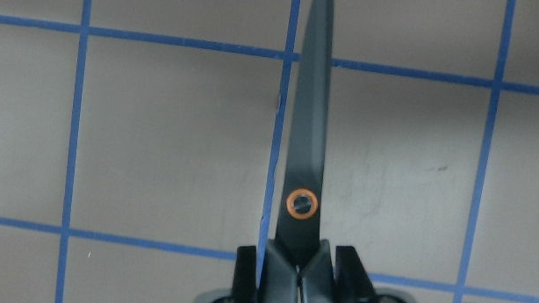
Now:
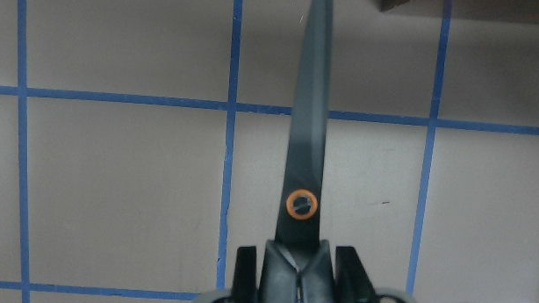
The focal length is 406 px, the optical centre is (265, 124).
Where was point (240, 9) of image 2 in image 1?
out of view
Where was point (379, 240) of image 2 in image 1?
[435, 209]
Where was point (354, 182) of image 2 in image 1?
[410, 143]
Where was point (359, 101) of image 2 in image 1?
[420, 58]
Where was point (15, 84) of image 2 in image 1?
[78, 22]
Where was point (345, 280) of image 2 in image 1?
on the gripper
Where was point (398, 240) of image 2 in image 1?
[455, 210]
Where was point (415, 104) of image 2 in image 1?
[479, 65]
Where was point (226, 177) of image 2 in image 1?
[277, 130]
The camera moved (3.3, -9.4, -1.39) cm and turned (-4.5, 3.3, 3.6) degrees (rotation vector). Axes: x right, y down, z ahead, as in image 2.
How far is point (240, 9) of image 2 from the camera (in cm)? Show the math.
Same point in image 1: out of view, so can't triangulate
Depth ≈ 45.7 cm
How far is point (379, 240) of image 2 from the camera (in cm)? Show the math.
Same point in image 1: (435, 209)
Lens distortion: small
With the camera's turn undone = (435, 209) rotated by (4.5, -3.3, -3.6) degrees = (410, 165)
Disparity in y = 165 − 240 = -75 px
Pixels from centre = 165 − 124 = 41 px
Depth = (focal length × move down − pixels from centre × move ahead) / disparity = (406 × (-9.4) − 41 × (-1.39)) / (-75) = (-3816.4 − (-56.99)) / (-75) = -3759.41 / (-75) = 50.1 cm
